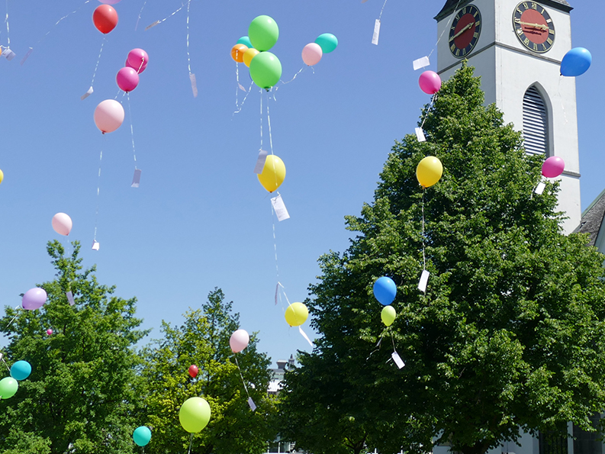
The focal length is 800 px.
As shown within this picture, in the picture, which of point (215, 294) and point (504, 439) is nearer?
point (504, 439)

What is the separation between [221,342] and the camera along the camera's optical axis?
37622 mm

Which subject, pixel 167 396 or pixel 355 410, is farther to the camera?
pixel 167 396

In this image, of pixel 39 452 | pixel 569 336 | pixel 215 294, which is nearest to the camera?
pixel 569 336

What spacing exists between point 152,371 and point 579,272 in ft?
72.6

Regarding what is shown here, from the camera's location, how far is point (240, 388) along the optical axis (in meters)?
34.5

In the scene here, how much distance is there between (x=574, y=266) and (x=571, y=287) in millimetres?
1176

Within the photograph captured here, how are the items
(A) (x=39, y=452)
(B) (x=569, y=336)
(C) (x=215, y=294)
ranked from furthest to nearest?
(C) (x=215, y=294) > (A) (x=39, y=452) > (B) (x=569, y=336)

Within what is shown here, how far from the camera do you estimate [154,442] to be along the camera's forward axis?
123 ft

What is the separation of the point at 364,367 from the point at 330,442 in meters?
3.05

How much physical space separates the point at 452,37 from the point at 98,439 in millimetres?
23464

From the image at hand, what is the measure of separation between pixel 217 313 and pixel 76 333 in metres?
8.01

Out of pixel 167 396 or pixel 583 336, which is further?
pixel 167 396

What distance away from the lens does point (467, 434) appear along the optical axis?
19521mm

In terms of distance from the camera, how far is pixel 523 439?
30.0 meters

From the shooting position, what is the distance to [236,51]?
12040 millimetres

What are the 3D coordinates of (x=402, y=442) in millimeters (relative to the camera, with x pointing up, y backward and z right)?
(-5350, -20577, 2572)

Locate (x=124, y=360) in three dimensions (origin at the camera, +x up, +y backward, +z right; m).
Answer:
(-4.99, -33.17, -6.57)

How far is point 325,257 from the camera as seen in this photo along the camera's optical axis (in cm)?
2424

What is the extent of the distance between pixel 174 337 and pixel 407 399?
20637 mm

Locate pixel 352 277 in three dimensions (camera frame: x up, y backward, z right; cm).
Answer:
(-131, -2150, 139)

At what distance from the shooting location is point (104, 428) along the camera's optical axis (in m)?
33.1

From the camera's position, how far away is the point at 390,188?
76.5 ft
